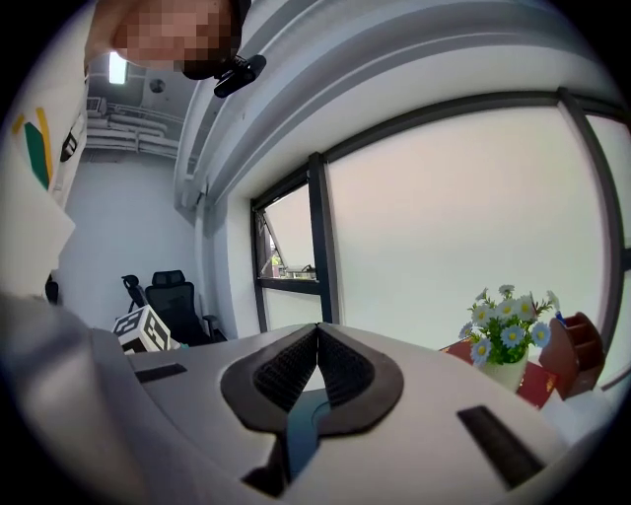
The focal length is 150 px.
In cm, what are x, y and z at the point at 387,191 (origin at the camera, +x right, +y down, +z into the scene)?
(36.5, -30.9, 69.8)

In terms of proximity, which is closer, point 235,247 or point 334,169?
point 334,169

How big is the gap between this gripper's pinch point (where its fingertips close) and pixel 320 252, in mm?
764

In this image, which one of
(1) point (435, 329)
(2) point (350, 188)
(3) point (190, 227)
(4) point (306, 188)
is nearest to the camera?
(1) point (435, 329)

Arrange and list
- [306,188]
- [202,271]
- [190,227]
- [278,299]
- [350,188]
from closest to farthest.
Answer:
[350,188] < [306,188] < [278,299] < [202,271] < [190,227]

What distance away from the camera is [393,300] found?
2.267 ft

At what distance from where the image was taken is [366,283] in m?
0.79

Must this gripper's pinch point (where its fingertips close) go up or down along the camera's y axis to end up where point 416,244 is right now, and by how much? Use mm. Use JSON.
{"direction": "up", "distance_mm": 88}

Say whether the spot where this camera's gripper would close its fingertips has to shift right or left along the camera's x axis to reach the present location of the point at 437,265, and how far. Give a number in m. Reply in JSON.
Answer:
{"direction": "right", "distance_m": 0.543}

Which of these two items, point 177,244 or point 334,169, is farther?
point 177,244

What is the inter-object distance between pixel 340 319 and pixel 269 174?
1.18 m

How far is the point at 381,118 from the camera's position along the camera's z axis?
0.60 m

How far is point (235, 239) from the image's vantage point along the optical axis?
133.5cm

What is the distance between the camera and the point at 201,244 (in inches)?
61.26

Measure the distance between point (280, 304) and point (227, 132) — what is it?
141.9 centimetres

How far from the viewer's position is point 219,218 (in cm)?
154.4

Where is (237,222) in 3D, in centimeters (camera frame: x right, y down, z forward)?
(-79.6, -29.0, 136.3)

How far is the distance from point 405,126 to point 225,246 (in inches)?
66.19

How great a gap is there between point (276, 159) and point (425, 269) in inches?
43.33

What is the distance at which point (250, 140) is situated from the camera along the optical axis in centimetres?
94.6

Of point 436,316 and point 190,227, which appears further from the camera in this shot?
point 190,227

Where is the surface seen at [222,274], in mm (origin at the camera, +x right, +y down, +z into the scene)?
(-1029, 251, 1448)

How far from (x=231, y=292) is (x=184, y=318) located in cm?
58.3

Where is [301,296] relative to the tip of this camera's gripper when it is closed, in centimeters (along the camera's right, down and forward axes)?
(-11.7, 29.5, 101.5)

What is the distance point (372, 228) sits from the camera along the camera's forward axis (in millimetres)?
761

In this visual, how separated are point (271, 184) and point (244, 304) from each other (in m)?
1.17

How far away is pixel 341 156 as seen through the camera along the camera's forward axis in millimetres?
864
